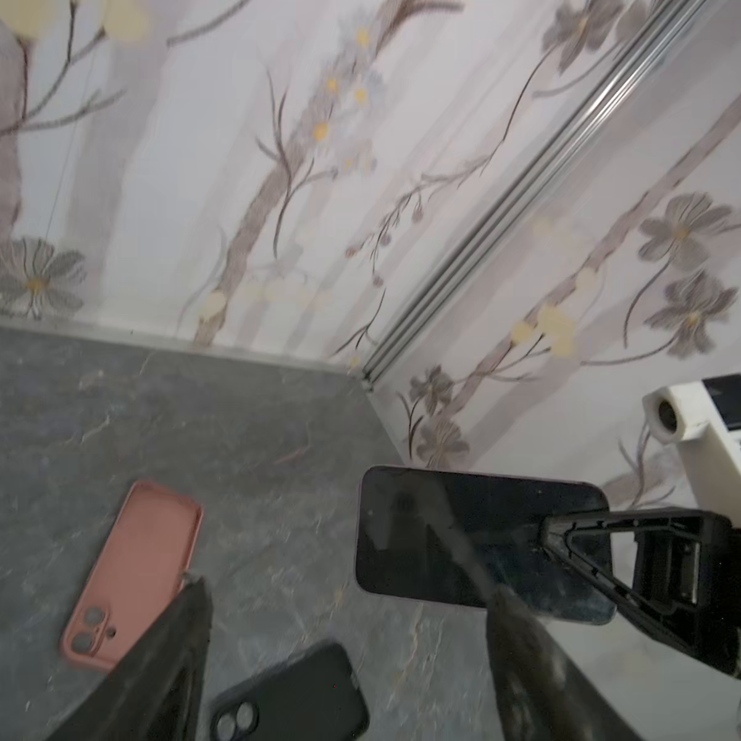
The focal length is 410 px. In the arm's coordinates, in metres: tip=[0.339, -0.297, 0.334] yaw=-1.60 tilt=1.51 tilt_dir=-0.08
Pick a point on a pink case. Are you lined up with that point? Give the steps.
Pink case: at (133, 564)
Spot straight below the gripper: below the picture
Offset right in the picture ≈ -0.007 m
Offset up in the picture ≈ 0.175 m
Picture right, in the arm's axes = (cos(yaw), sin(yaw)) = (cos(-1.60), sin(-1.60)) = (-0.029, -1.000)
Picture up, in the arm's axes = (-sin(yaw), cos(yaw)) = (1.000, -0.029)
Move = offset right * picture right + offset up * picture up = -0.007 * (-0.029, -1.000) + 0.175 * (1.000, -0.029) = (0.175, 0.002) m
Goal = tip + move = (0.339, -0.297) + (0.175, 0.002) = (0.514, -0.295) m
Length of the move = sqrt(0.175^2 + 0.002^2) = 0.175 m
Lined up (within 0.02 m)? 0.175 >= 0.02, so no
